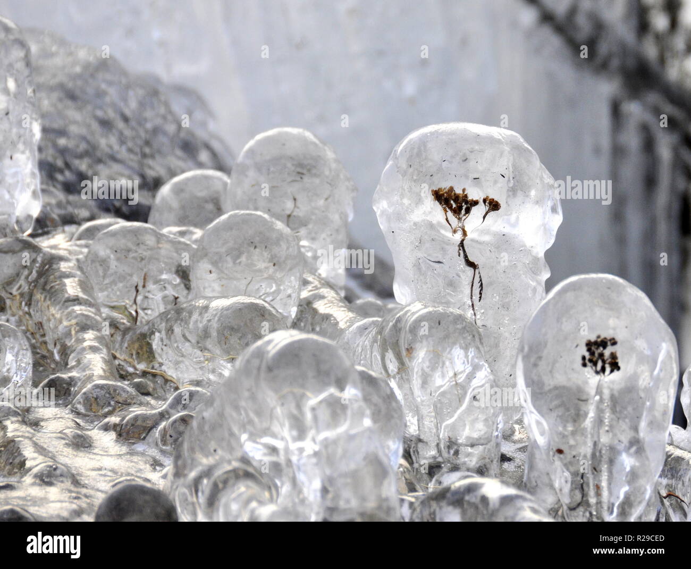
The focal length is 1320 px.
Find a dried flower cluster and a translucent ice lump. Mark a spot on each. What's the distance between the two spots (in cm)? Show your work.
Dried flower cluster: pixel (461, 216), depth: about 73.0 cm
Translucent ice lump: pixel (470, 228), depth: about 73.6 cm
Gap across the image: about 0.9 cm
Depth gap = 73.6 - 73.0 = 0.6 cm
Straight-line distance = sqrt(gap across the image^2 + depth gap^2) = sqrt(0.9^2 + 0.6^2) = 1.1 cm
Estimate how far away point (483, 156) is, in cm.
71.6
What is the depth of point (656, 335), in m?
0.575
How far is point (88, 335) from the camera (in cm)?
79.6
